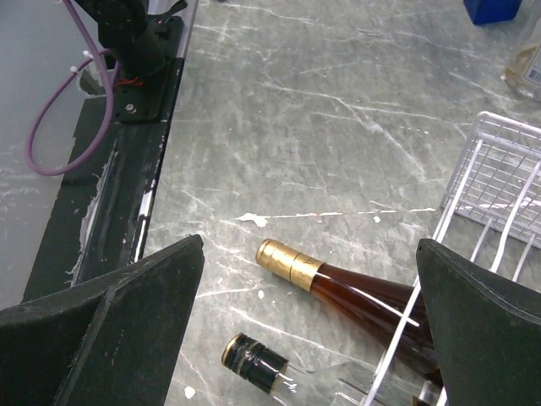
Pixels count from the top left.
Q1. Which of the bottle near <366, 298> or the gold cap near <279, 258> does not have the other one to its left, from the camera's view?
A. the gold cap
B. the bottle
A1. A. the gold cap

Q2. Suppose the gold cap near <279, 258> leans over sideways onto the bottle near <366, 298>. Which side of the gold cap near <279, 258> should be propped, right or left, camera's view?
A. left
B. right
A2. B. right

